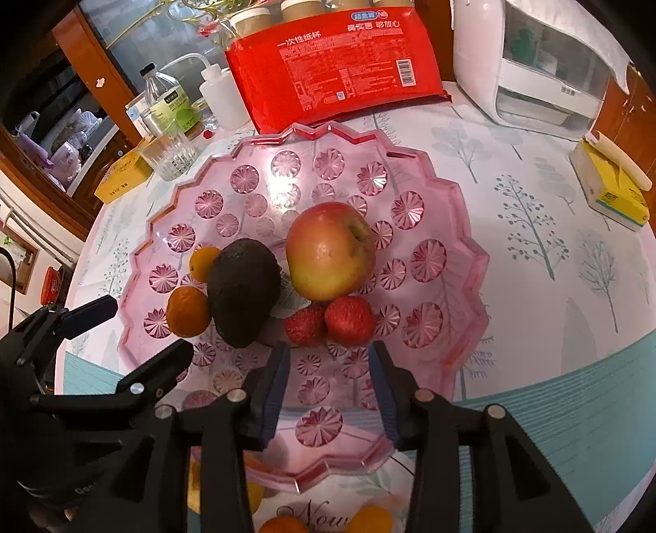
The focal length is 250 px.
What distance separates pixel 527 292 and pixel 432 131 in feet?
0.75

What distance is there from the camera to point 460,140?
0.815 feet

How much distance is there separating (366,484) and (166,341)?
193 millimetres

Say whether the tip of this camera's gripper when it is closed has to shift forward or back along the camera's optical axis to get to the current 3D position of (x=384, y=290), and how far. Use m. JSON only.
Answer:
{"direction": "forward", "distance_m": 0.046}

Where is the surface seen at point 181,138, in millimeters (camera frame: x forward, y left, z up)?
(299, 236, 230)

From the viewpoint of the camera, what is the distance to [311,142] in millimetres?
201

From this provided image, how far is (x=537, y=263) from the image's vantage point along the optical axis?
6.85 inches

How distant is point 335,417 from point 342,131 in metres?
0.21

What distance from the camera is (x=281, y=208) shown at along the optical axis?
0.23m

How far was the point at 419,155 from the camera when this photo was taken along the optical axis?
0.16 meters

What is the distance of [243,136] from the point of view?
33.7cm

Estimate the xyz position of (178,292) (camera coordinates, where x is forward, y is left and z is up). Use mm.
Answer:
(167, 115, -8)

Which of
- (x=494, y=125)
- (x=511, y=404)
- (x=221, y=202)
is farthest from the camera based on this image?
(x=494, y=125)

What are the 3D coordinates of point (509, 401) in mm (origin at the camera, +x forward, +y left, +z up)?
(140, -139, -92)

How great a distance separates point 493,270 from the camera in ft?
0.60

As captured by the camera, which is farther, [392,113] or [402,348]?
[392,113]

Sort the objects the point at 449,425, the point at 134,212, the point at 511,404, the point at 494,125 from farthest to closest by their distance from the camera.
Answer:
the point at 134,212, the point at 494,125, the point at 511,404, the point at 449,425

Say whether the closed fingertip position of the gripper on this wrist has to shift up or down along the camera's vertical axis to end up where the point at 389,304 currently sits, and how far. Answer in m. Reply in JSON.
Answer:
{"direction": "up", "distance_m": 0.022}

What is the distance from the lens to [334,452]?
0.10m

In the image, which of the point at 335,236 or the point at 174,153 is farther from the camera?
the point at 174,153

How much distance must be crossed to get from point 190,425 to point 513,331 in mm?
218

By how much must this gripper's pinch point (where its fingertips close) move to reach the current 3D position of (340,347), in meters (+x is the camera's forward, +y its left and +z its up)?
(0.043, -0.007, -0.010)

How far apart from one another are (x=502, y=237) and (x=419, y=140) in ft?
0.51

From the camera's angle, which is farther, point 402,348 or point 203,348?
point 203,348

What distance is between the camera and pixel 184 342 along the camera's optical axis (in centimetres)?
11.8

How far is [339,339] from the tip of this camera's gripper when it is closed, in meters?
0.03

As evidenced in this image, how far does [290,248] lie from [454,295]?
10.5 cm
